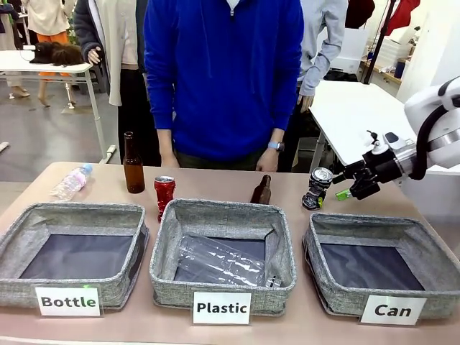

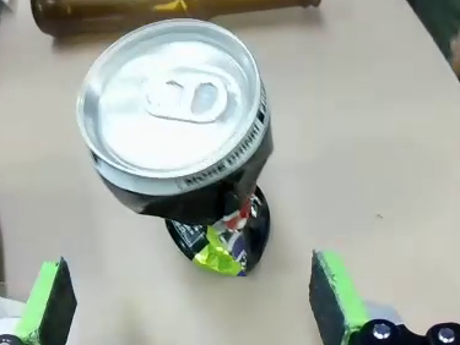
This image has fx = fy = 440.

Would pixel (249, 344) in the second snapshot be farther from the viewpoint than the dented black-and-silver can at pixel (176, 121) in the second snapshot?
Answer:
Yes
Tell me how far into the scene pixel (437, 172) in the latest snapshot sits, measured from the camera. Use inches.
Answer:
9.7 in
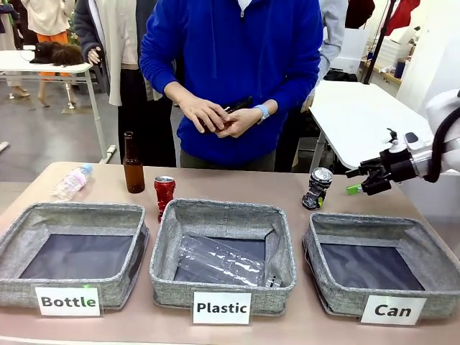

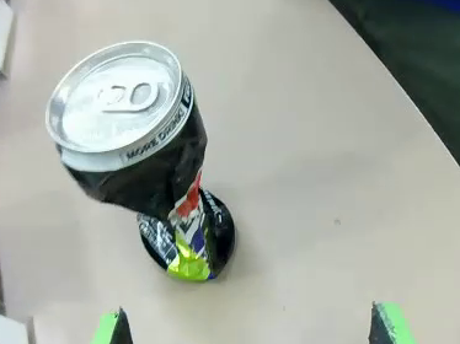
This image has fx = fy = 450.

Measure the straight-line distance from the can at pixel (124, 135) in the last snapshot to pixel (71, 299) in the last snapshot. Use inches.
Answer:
5.6 in
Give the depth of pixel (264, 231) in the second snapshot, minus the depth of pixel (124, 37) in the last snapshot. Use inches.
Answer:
-6.4 in
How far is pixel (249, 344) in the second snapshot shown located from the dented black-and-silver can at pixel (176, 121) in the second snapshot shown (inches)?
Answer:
5.3 in
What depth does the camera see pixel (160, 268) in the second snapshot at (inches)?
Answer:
9.0 in
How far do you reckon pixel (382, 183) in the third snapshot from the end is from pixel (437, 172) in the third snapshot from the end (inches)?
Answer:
1.5 in
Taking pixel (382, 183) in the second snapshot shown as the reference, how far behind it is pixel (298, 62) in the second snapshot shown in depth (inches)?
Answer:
1.5 in
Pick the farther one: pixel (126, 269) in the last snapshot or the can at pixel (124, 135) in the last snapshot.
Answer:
Pixel (126, 269) in the last snapshot
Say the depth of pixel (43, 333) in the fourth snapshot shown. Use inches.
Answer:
9.2 in
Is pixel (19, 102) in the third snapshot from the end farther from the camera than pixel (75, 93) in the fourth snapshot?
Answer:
Yes
